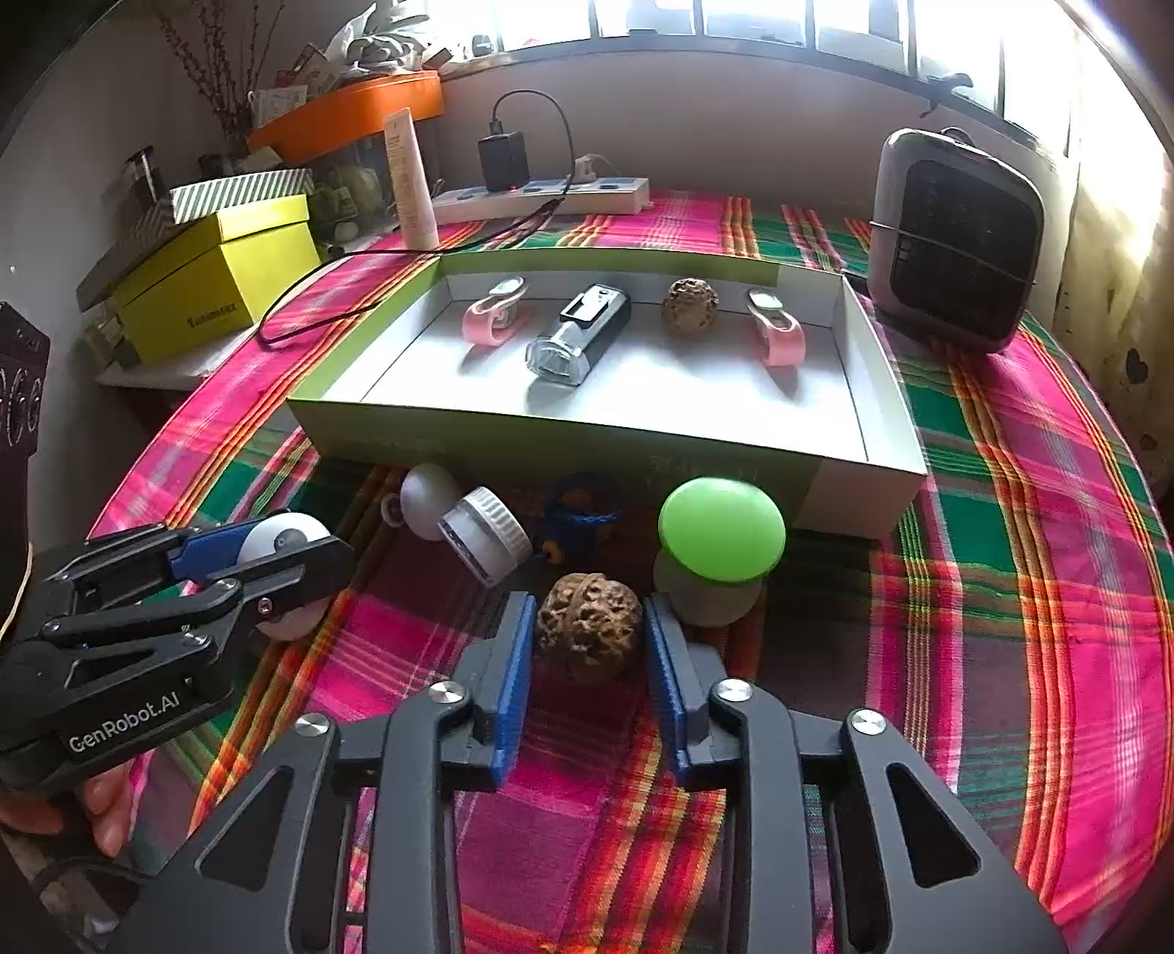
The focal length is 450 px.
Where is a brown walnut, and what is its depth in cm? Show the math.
Location: (588, 624)
Edges: (564, 672), (615, 580)
Span in pixels = √((615 - 564)² + (672 - 580)²) = 105 px
Physical span ≈ 2.7 cm
Depth = focal length × physical span / span in pixels = 450 × 2.7 / 105 = 11.6 cm
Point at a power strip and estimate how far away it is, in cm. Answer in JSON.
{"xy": [541, 193], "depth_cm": 38.2}
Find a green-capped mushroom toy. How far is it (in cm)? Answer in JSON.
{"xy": [722, 529], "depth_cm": 11.0}
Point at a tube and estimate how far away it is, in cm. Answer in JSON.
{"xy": [412, 184], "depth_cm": 31.1}
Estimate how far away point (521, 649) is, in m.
0.10
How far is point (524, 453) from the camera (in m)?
0.15
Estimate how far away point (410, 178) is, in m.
0.31
